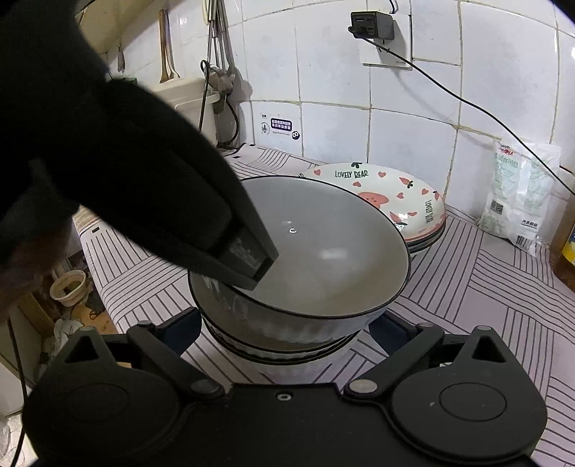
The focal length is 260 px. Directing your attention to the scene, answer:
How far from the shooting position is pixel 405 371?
0.201 feet

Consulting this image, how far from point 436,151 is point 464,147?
0.164 ft

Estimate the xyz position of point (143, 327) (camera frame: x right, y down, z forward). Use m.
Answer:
(-0.052, 0.029, 0.086)

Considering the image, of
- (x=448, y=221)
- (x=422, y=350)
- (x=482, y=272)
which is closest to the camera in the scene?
(x=422, y=350)

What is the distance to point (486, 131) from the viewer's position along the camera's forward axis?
277 mm

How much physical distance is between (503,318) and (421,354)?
0.23m

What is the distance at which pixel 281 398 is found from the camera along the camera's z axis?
5.6cm

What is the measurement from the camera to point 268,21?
0.40 meters

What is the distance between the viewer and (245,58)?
0.50 m

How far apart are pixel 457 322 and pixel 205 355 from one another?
23.4 cm

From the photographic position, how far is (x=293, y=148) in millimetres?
559

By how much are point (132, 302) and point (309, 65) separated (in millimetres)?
487

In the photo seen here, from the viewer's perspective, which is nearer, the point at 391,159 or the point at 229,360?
the point at 229,360

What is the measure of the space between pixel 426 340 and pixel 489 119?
0.38 metres

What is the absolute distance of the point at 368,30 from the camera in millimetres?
250

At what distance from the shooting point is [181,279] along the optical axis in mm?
289

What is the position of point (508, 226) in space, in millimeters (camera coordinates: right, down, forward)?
(307, -32, 269)

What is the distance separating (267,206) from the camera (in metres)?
0.17

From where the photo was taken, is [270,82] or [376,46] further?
[270,82]

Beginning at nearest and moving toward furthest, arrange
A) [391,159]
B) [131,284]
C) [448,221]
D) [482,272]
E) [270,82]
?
[482,272] → [131,284] → [448,221] → [391,159] → [270,82]

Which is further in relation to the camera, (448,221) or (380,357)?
(448,221)

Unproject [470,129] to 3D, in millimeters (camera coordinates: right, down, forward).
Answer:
(275, -177, 294)

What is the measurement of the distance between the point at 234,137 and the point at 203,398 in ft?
2.27
